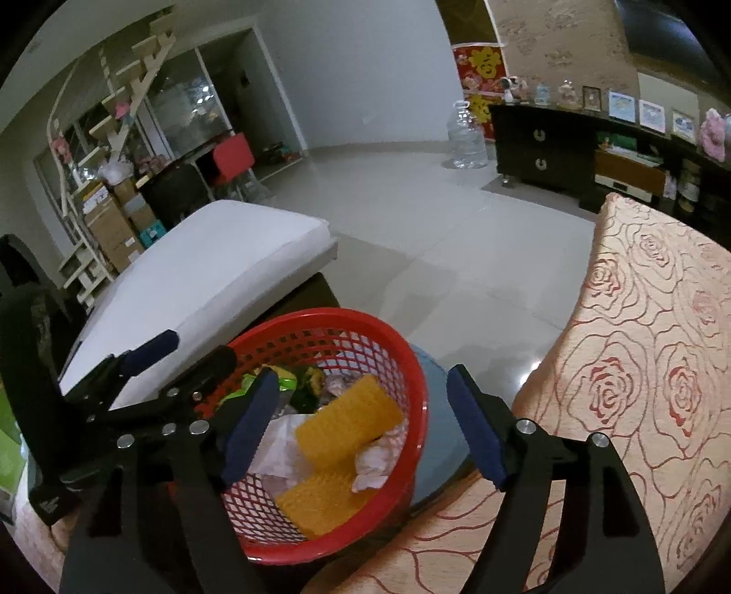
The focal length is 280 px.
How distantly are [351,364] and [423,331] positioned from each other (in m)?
0.550

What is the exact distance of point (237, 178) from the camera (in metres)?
2.244

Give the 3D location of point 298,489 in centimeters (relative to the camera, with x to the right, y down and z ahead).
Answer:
(-4.7, 13.8, 17.1)

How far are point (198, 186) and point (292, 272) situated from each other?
6.386 feet

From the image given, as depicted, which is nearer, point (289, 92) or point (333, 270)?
point (333, 270)

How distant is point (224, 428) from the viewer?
0.246 feet

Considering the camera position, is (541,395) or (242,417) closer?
(242,417)

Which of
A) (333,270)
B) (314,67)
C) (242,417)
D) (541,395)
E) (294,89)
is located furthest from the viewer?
(294,89)

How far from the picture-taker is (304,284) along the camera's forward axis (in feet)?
1.743

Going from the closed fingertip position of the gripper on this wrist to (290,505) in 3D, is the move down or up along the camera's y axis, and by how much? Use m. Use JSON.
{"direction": "down", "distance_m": 0.104}

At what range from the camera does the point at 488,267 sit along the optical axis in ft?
2.889

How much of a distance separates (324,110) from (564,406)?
10.503 feet

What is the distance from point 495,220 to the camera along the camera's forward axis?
1.056 m

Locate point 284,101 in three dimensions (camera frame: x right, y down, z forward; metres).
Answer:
(-0.975, -2.496, 2.776)

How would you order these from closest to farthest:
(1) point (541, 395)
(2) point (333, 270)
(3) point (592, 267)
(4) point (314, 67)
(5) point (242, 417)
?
(5) point (242, 417) → (1) point (541, 395) → (3) point (592, 267) → (2) point (333, 270) → (4) point (314, 67)

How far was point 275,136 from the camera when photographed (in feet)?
11.452

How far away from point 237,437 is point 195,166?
2.323 m

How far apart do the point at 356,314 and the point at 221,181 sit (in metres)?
2.226

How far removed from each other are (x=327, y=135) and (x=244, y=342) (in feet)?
10.372

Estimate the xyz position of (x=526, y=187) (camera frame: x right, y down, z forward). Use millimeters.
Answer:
(831, -581, 1176)

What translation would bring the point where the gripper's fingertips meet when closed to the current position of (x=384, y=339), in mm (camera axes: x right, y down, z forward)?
(15, -9, 75)

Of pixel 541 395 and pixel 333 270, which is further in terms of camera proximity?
pixel 333 270

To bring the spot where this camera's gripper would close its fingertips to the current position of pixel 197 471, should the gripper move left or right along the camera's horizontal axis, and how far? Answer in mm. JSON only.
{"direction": "left", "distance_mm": 44}

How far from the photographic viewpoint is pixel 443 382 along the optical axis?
1.137 ft

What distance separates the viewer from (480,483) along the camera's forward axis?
15.4 cm

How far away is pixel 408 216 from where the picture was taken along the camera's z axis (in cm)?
127.8

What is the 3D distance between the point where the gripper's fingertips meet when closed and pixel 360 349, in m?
0.114
